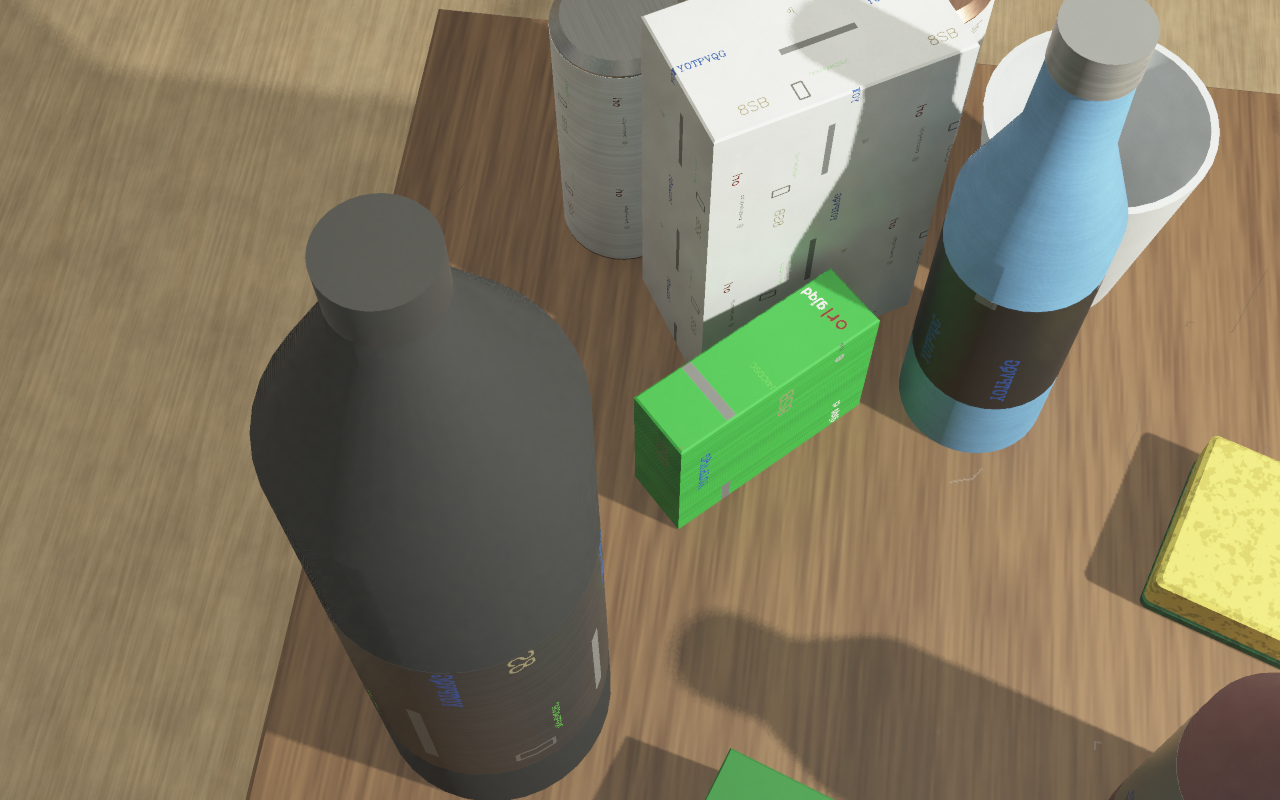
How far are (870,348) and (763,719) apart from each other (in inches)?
5.87

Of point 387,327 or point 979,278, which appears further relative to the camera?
point 979,278

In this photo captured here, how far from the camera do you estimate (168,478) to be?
1.517 metres

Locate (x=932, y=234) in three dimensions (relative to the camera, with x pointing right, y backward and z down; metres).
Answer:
(0.130, -0.717, -0.073)

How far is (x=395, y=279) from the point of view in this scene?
1.128ft

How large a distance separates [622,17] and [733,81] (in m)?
0.081

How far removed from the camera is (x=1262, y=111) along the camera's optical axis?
0.747 m

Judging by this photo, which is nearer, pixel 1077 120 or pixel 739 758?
pixel 1077 120

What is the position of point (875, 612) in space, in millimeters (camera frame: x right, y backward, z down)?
(93, -637, 84)

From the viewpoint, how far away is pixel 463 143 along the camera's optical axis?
2.432 ft

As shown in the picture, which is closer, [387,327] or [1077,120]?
[387,327]

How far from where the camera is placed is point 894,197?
0.613m

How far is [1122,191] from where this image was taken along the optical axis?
541mm

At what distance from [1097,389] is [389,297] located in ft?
1.376

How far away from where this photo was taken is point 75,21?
1.769m

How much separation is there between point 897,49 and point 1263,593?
9.88 inches

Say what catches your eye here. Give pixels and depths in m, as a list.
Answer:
- bottle (1029, 237): 0.536 m
- can (600, 119): 0.620 m

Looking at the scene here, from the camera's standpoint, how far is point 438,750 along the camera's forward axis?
0.547m
